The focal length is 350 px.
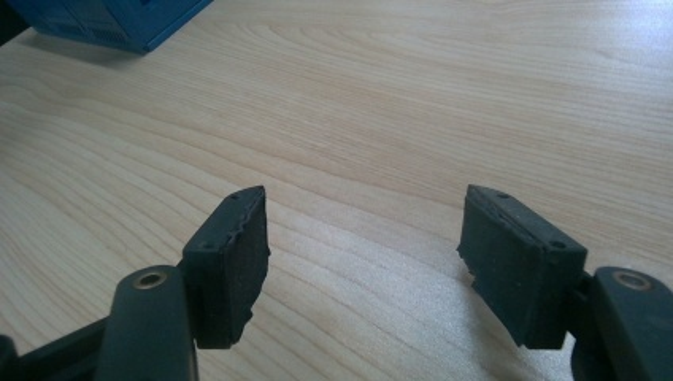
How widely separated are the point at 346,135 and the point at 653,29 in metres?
0.142

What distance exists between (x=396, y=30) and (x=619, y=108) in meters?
0.122

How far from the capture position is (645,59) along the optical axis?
14.2cm

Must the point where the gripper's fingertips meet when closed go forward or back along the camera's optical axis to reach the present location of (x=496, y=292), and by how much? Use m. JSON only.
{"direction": "back", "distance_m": 0.033}

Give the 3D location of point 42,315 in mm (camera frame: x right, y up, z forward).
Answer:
(-128, -54, 149)

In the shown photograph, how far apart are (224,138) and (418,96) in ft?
0.342

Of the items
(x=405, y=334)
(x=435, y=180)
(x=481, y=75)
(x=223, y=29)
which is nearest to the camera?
(x=405, y=334)

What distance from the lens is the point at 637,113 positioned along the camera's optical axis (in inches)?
5.06

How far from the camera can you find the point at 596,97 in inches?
5.43

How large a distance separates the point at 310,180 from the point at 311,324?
0.205 feet

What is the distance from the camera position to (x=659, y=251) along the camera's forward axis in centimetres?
10.0

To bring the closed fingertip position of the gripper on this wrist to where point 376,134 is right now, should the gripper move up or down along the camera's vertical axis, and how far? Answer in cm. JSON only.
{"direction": "up", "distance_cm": 3.2}

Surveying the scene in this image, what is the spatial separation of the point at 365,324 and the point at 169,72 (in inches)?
9.33

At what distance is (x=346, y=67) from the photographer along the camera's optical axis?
196mm

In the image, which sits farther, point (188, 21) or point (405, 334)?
point (188, 21)

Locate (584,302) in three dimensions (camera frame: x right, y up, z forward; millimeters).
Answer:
(46, -21, 63)

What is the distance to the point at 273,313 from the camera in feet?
0.396

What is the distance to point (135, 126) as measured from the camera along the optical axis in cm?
22.3

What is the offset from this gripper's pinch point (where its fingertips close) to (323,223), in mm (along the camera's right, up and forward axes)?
(-14, -7, 25)

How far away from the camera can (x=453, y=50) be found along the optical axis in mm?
180

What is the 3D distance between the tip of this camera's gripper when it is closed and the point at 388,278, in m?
0.026

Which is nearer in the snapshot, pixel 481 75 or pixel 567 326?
pixel 567 326

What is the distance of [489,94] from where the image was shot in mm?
154

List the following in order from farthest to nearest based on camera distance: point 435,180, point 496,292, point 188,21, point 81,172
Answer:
point 188,21 > point 81,172 > point 435,180 > point 496,292

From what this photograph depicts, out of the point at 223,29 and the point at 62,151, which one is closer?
the point at 62,151

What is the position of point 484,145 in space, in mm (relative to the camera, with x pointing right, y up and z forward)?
(60, 18, 139)

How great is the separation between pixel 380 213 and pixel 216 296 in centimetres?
7.7
